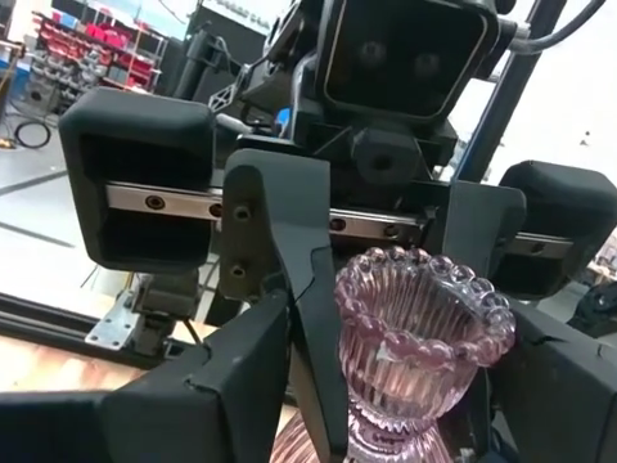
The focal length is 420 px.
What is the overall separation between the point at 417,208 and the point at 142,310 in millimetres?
532

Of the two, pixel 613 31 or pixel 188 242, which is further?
pixel 613 31

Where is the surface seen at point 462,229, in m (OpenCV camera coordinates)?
(0.053, -0.001, 0.140)

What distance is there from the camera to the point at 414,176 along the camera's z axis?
0.158 metres

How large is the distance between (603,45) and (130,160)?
168.10 inches

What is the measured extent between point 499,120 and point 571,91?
3601 mm

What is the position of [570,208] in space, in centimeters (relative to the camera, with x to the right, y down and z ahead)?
(10.4, -0.9, 15.6)

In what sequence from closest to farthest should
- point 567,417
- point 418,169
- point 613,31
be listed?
point 567,417, point 418,169, point 613,31

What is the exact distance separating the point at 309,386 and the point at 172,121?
3.74 inches

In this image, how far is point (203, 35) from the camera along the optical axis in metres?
0.924

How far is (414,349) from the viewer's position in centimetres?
8.2

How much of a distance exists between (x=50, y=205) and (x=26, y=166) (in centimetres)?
57.4

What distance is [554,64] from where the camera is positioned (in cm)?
346.3

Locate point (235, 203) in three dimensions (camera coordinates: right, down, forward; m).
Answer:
(-0.024, -0.009, 0.141)

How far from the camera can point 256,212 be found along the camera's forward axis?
14.0 cm

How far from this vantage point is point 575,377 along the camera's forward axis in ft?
0.205

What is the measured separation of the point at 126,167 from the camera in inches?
5.91

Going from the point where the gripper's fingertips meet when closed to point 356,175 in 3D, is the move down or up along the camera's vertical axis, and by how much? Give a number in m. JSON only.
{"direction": "up", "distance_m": 0.042}

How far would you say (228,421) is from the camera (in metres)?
0.064

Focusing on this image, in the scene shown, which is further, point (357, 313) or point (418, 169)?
point (418, 169)

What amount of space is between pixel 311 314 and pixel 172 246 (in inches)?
3.35

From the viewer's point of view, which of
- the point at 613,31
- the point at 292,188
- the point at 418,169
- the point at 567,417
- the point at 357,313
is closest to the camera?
the point at 567,417

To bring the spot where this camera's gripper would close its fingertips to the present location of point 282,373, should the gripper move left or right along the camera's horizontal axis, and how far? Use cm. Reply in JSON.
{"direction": "left", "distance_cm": 2.7}

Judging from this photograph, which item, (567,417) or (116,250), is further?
(116,250)

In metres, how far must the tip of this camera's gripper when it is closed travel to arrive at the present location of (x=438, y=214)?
0.060

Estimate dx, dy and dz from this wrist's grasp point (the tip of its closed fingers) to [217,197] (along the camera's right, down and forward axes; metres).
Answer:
(-0.053, -0.032, 0.046)

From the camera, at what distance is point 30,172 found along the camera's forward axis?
2711 millimetres
